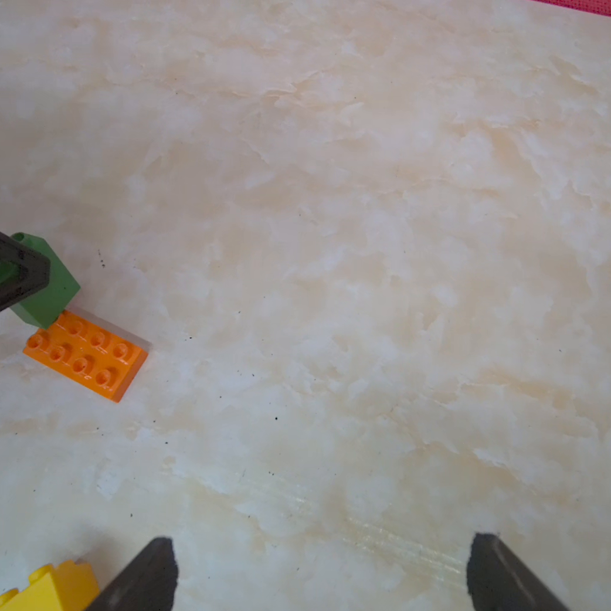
(1) In a horizontally flipped print of this photo, which half, left or right, should you tell a friend to check for the green lego brick located at x=44, y=306?
(1) right
(2) left
Solution: 1
(2) For a person standing where the camera is and facing the same way, which hand, right or left, is nearer to the orange brick located at x=99, y=359?
(1) right
(2) left
Solution: 2
